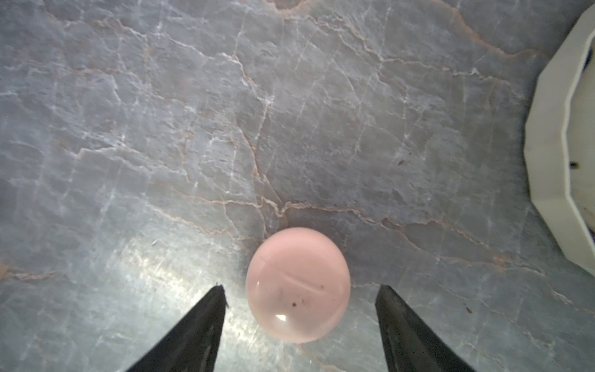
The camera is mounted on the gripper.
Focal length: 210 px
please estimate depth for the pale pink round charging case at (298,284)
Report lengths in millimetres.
93 mm
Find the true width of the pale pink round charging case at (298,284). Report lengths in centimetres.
4.8 cm
